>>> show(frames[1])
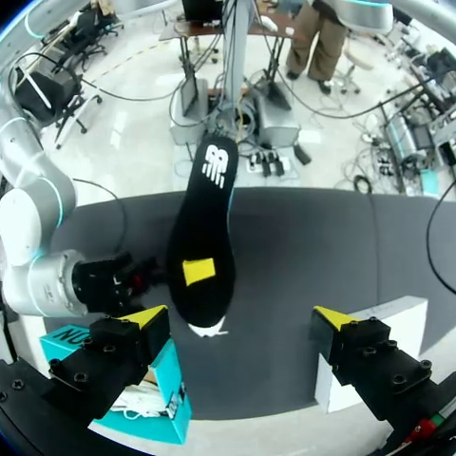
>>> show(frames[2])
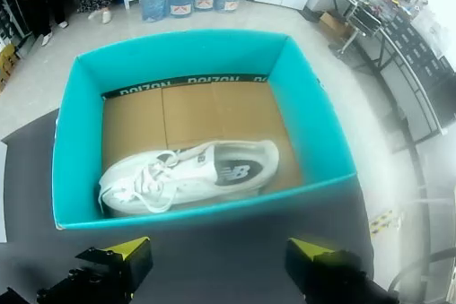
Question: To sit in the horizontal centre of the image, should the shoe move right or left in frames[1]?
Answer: left

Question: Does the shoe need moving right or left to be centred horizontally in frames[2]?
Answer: right

